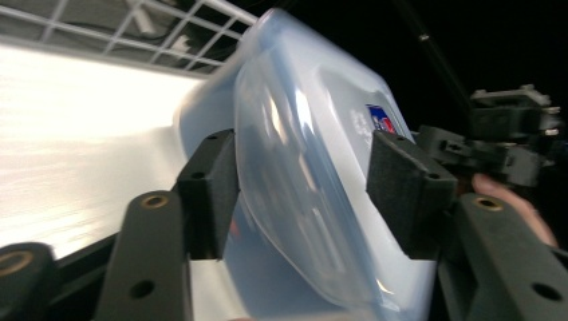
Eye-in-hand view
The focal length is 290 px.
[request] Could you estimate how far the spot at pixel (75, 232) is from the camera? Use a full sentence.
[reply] The camera sees the spot at pixel (75, 232) at a depth of 25.5 cm.
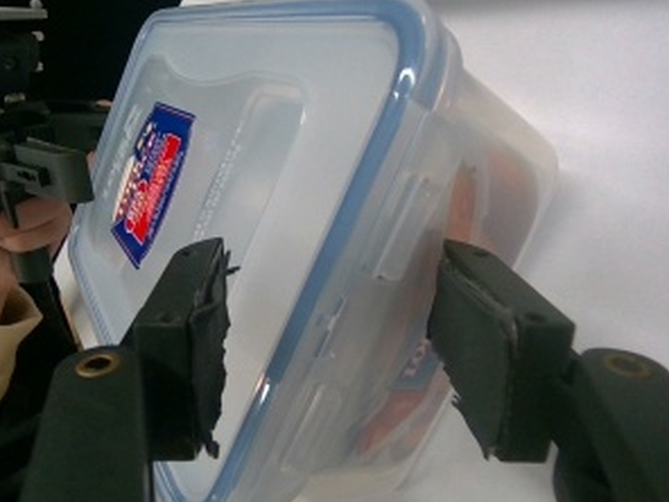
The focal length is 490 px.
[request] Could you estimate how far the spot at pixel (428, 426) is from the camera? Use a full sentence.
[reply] The camera sees the spot at pixel (428, 426) at a depth of 13.0 cm.
